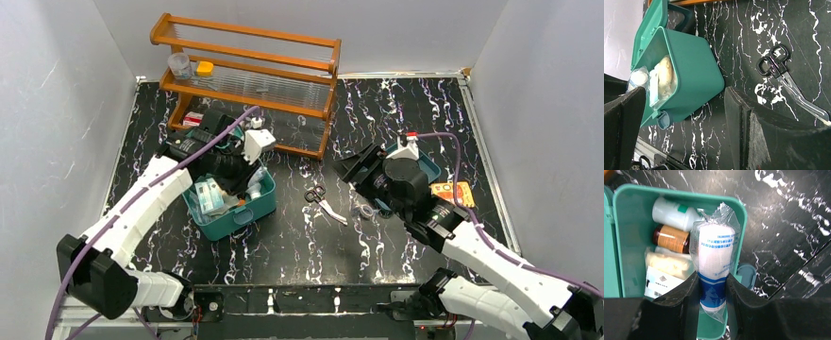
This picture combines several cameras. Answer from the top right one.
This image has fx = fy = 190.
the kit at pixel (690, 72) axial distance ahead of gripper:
14 cm
